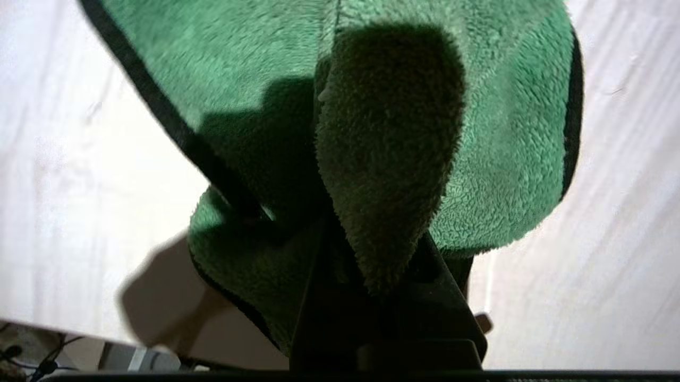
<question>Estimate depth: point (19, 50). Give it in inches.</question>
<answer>5.0 in</answer>
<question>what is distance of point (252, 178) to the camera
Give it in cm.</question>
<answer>12.2 cm</answer>
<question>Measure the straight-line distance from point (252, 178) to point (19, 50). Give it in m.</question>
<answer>0.101 m</answer>
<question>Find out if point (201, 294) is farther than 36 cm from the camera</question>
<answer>no</answer>
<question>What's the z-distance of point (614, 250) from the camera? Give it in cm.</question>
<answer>16.7 cm</answer>
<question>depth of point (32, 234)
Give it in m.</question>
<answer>0.143 m</answer>
